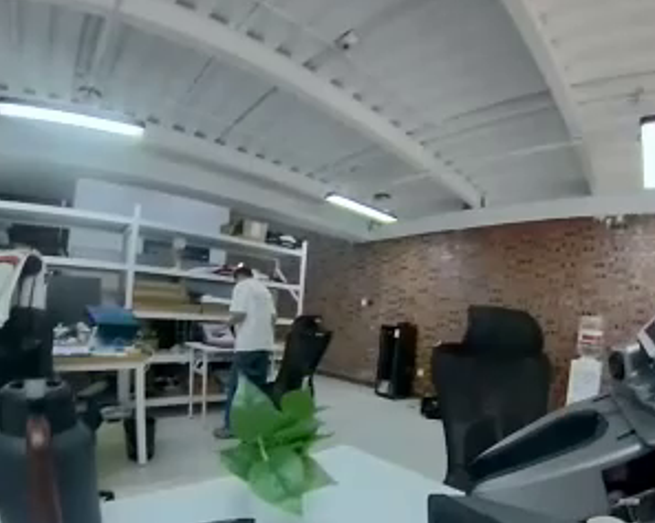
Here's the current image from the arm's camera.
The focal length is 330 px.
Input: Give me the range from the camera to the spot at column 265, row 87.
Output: 9 feet
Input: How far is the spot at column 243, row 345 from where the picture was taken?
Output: 8 feet
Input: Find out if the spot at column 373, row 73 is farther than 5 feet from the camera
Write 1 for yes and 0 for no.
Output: 1
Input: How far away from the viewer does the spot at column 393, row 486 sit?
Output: 2 feet
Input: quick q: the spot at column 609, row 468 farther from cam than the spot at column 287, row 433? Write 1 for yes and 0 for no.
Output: 0
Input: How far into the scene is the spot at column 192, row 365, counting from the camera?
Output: 10 feet
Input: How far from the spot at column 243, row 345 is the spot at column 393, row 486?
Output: 7 feet
